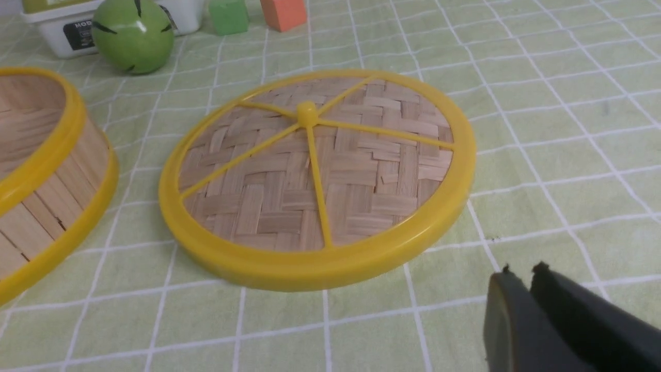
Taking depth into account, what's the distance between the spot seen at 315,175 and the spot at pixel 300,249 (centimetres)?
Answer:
5.1 centimetres
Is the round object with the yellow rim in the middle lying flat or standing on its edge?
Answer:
It is lying flat.
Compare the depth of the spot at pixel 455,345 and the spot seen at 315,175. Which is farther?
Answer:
the spot seen at 315,175
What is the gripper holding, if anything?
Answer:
nothing
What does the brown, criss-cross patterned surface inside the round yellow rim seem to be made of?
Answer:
woven bamboo or wood strips
